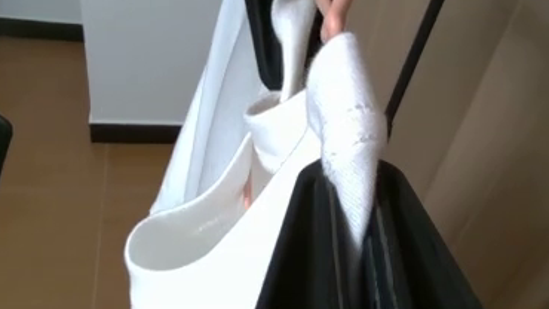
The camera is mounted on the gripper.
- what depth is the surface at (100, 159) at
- roughly 189.4 centimeters
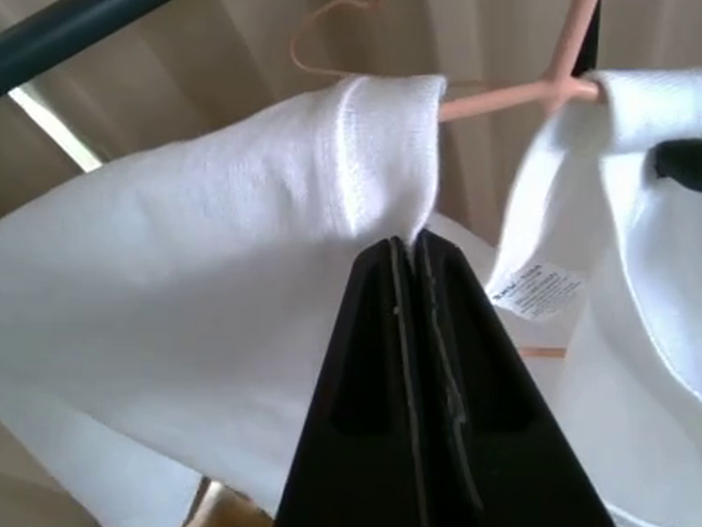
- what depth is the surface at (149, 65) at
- roughly 59.5 centimeters
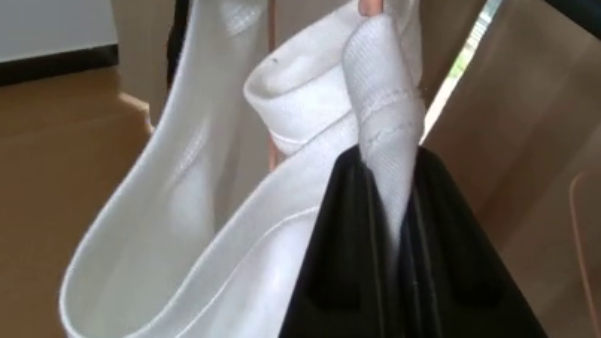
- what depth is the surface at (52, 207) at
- roughly 150.0 centimeters
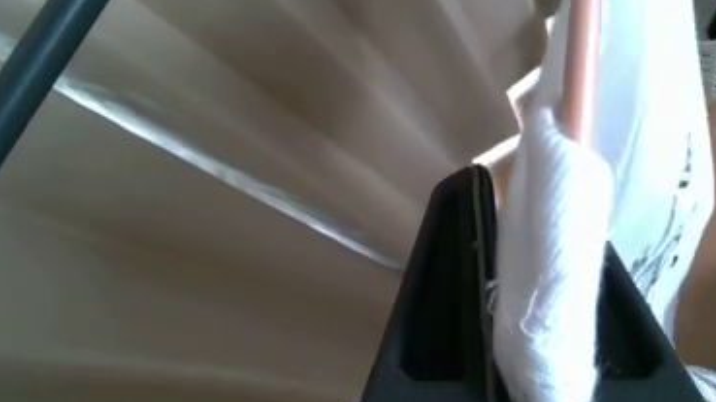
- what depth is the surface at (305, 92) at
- roughly 92.8 centimeters
